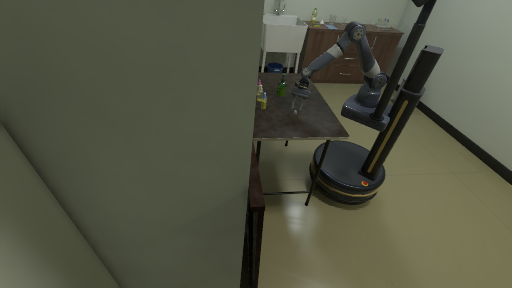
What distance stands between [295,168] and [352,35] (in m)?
1.241

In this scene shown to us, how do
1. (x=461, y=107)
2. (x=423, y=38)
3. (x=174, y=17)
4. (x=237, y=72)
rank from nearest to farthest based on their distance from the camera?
(x=174, y=17) < (x=237, y=72) < (x=461, y=107) < (x=423, y=38)

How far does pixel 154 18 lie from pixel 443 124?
3573mm

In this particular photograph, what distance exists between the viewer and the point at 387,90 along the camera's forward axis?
1.382 meters

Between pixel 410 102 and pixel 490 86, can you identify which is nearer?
pixel 410 102

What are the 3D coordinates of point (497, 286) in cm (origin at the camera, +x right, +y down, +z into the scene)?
(155.2, 91.6, 153.4)

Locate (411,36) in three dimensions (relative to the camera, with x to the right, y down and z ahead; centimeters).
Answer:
(78.1, -54.0, 119.9)

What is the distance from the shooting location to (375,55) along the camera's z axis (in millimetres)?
3538

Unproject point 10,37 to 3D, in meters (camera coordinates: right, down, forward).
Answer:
(-0.413, -0.179, 0.402)

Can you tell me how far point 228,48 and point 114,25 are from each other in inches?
7.76

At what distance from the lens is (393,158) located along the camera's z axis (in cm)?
245.4

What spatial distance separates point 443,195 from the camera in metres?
2.110

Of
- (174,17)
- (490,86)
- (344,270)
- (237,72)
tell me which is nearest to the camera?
(174,17)

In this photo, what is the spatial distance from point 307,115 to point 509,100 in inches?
88.35

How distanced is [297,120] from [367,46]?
0.579m

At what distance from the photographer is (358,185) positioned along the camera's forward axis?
1.775 m

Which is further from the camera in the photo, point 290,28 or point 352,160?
point 290,28

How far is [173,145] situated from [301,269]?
4.339 feet

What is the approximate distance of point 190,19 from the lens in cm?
41.8

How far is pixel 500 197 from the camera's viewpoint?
2144 mm

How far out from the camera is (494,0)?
2.401 meters

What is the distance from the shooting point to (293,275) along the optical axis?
1490 millimetres

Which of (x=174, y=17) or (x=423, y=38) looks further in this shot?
(x=423, y=38)
